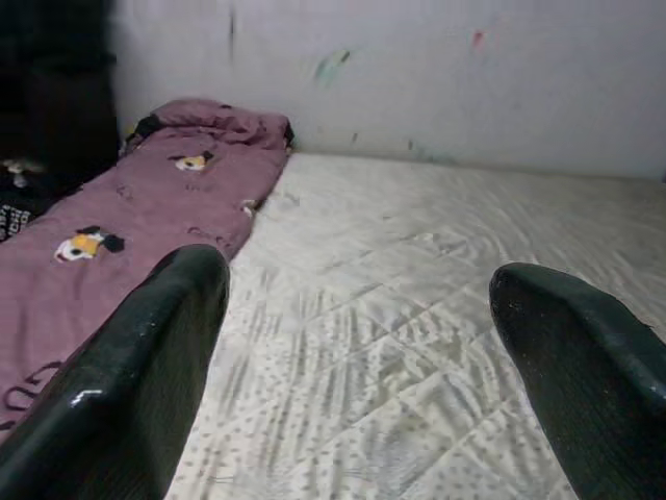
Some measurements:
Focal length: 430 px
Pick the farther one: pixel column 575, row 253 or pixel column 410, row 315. Pixel column 575, row 253.
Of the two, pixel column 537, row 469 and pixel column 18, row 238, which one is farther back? Pixel column 18, row 238.
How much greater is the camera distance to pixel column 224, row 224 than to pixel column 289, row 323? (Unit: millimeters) Approximately 206 millimetres.
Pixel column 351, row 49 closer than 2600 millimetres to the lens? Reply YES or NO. YES.
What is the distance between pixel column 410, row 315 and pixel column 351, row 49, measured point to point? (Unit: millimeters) Approximately 888 millimetres.
